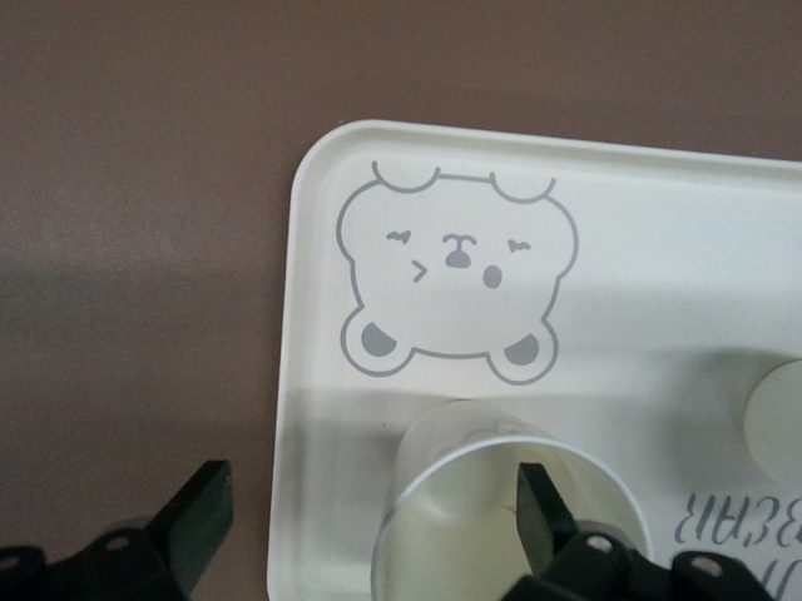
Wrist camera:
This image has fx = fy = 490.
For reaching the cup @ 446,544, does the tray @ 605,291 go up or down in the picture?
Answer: Down.
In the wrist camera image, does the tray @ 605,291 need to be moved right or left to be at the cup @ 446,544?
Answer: Left.
